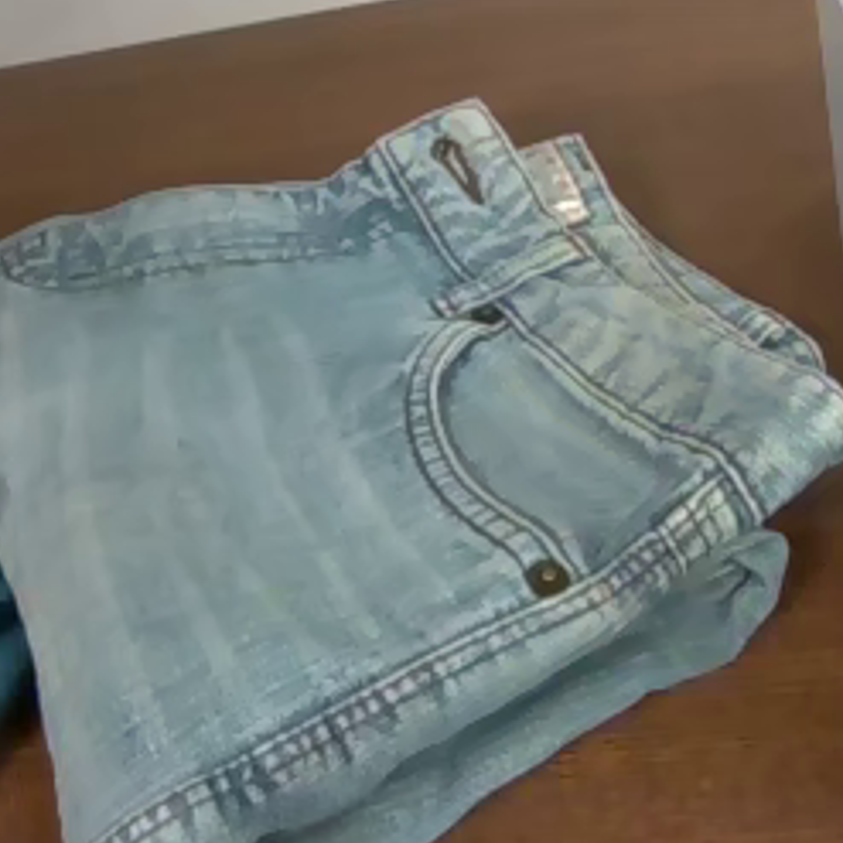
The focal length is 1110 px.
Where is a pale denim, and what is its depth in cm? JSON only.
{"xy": [394, 438], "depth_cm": 30.3}
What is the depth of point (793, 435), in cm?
27.1
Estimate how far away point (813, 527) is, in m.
0.294
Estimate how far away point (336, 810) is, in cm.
22.6
